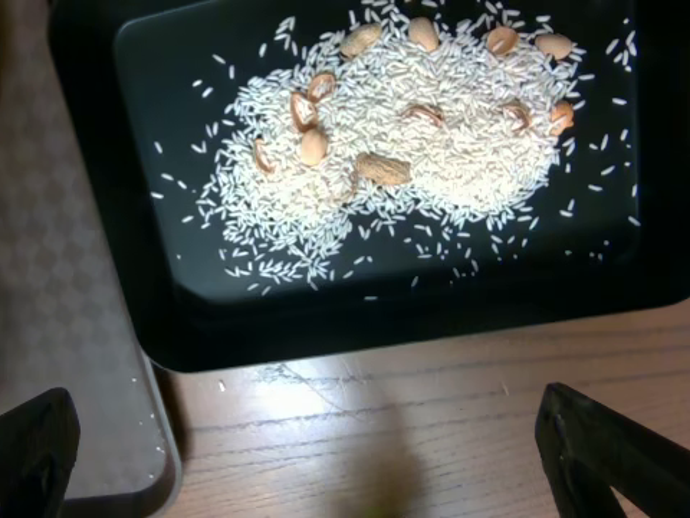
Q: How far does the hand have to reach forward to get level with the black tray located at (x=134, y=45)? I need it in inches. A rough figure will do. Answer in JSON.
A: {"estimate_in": 7}
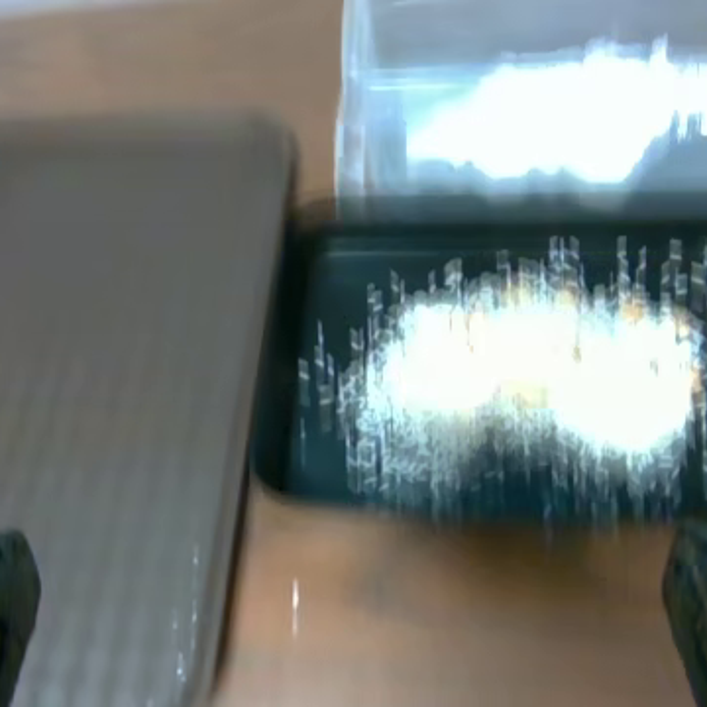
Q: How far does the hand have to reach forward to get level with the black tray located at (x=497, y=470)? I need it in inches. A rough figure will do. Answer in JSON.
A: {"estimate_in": 8}
